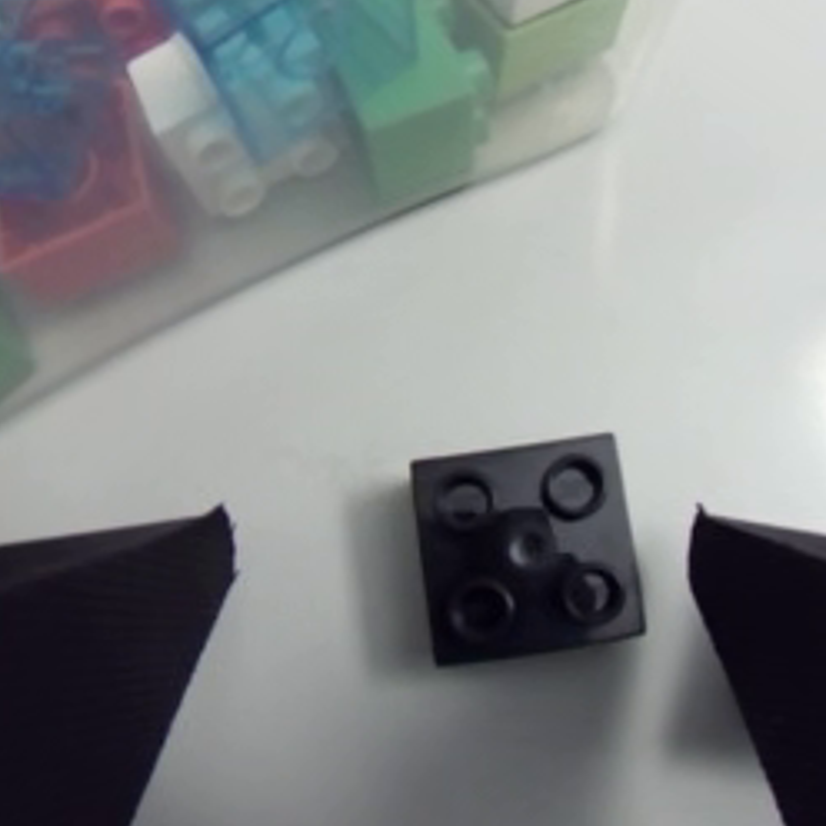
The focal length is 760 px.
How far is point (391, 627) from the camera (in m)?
0.121
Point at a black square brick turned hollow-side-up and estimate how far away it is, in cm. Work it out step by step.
Position in the image: (524, 514)
Edge pixels: (424, 564), (632, 536)
Apparent size = √((632 - 424)² + (564 - 536)²) = 210 px
True size ≈ 3.1 cm
Depth = focal length × true size / apparent size = 760 × 3.1 / 210 = 11.2 cm
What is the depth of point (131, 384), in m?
0.135
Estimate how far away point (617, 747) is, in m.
0.113
